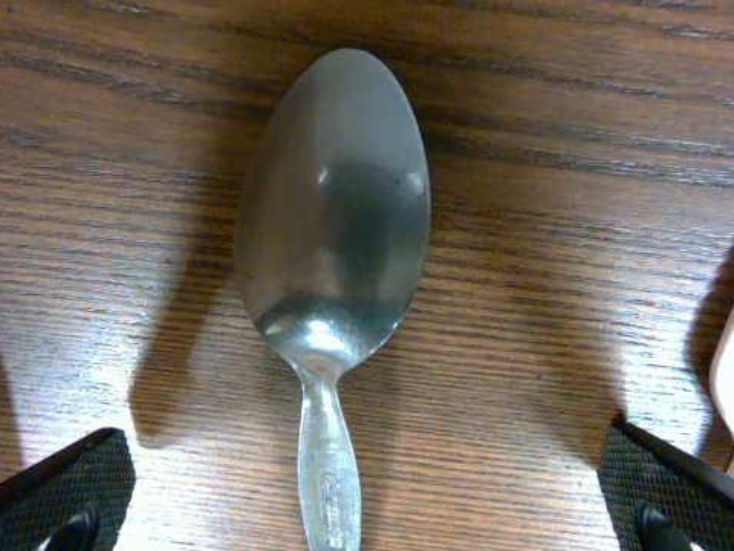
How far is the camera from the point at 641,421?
92 mm

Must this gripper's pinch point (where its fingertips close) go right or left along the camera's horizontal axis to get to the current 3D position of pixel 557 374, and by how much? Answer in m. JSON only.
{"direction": "right", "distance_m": 0.035}

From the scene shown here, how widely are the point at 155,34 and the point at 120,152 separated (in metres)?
0.02

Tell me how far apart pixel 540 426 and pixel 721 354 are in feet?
0.11

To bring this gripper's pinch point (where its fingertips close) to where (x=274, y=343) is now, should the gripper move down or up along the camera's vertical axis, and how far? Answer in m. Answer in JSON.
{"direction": "up", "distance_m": 0.024}

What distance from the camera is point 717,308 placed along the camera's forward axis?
82 millimetres

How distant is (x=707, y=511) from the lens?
6.7cm

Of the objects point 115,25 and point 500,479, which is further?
point 500,479

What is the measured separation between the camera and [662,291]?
8.1 centimetres

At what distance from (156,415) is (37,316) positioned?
29 millimetres

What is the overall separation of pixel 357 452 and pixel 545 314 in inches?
1.80

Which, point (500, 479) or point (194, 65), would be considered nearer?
point (194, 65)

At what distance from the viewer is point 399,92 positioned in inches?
2.63

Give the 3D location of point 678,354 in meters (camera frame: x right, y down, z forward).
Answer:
(0.055, 0.014, 0.086)

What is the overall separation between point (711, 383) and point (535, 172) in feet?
0.16

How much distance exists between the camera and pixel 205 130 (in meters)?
0.07

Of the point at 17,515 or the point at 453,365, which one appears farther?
the point at 453,365

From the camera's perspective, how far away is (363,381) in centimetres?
9.2

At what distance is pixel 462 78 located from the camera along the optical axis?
0.07m

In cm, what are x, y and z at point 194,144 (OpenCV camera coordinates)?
(-2.6, -2.0, 7.6)

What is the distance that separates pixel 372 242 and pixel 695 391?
0.222 ft

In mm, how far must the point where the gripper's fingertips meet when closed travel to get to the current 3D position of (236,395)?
27

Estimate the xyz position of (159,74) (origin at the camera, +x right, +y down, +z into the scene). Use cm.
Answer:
(-3.0, -2.9, 7.2)

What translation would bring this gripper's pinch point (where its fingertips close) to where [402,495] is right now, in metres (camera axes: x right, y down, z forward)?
(0.008, 0.012, 0.008)

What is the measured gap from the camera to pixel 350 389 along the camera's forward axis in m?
0.09
